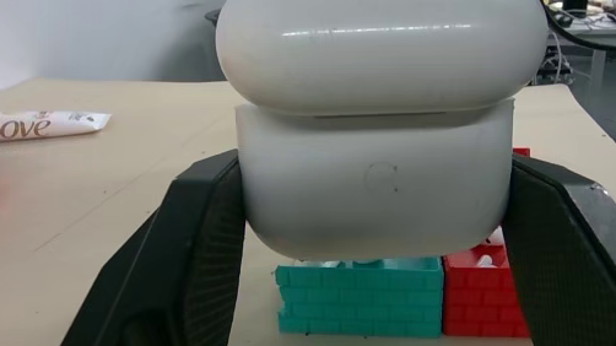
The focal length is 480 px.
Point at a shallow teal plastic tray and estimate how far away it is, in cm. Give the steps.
Location: (385, 297)
Endpoints: (282, 297), (442, 297)
Size in pixels = 442 - 282 = 160 px
True size ≈ 7.4 cm
Distance from the camera = focal length * true size / size in pixels = 480 * 7.4 / 160 = 22.2 cm
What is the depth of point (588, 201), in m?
0.07
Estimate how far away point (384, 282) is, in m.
0.21
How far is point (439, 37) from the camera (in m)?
0.07
